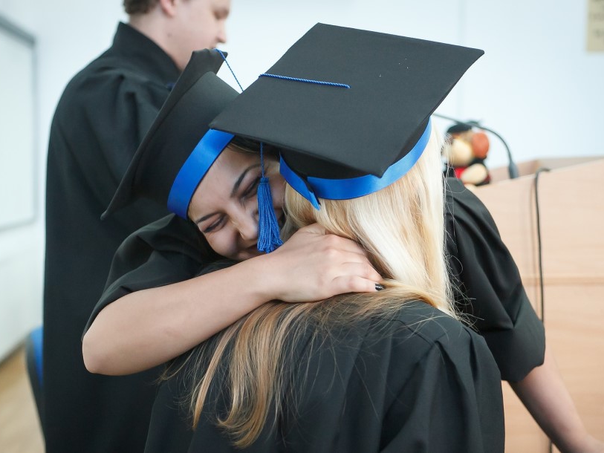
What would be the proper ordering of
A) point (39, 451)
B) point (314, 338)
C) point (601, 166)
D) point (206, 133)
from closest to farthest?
point (314, 338), point (206, 133), point (601, 166), point (39, 451)

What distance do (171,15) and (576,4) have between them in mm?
4409

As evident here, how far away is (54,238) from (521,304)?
117cm

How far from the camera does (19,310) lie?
4.76 meters

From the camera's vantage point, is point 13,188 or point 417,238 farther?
point 13,188

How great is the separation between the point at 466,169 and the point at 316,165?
89 cm

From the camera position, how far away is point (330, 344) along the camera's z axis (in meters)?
0.88

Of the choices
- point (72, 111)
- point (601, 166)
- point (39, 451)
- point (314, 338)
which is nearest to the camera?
point (314, 338)

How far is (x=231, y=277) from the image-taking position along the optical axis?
962 millimetres

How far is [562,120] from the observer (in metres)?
5.24

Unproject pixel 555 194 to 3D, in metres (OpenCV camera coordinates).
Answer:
(0.57, -0.07, 1.41)

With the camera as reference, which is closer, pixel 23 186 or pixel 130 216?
pixel 130 216

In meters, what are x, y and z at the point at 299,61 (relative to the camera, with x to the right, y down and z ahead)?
(-0.01, -0.28, 1.04)

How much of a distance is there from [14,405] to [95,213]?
268cm

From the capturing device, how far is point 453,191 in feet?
3.81

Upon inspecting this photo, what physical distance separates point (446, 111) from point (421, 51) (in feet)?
14.7

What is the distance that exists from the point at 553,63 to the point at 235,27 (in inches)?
105

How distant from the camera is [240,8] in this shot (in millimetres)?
5163

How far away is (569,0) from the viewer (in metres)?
5.13

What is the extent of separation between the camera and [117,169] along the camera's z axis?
59.9 inches

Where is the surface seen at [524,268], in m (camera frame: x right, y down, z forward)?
(0.51, 0.10, 1.44)

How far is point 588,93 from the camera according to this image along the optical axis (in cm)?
522

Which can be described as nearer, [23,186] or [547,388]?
[547,388]
